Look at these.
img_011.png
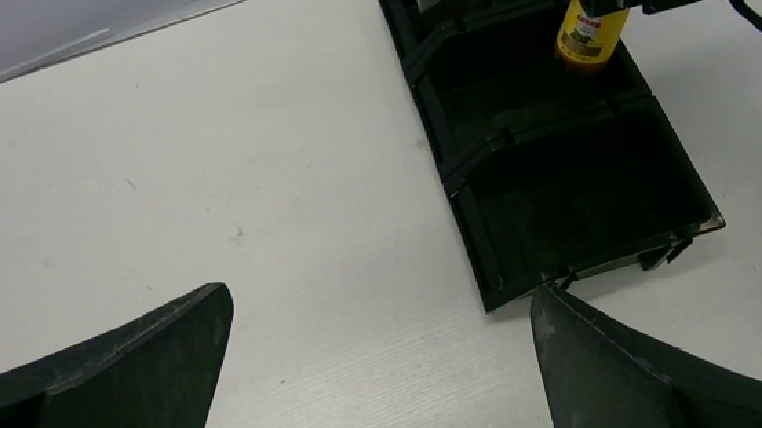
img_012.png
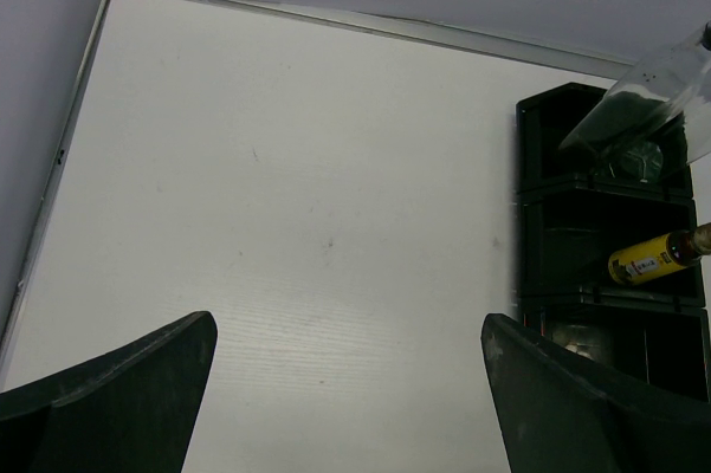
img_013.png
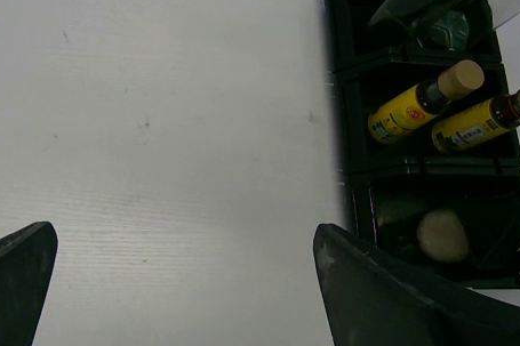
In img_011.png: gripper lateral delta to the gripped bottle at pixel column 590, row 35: right by 143 millimetres
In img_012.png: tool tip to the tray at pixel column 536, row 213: 406 millimetres
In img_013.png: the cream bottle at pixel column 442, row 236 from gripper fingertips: 410 millimetres
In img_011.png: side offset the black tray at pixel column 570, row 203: right by 155 millimetres
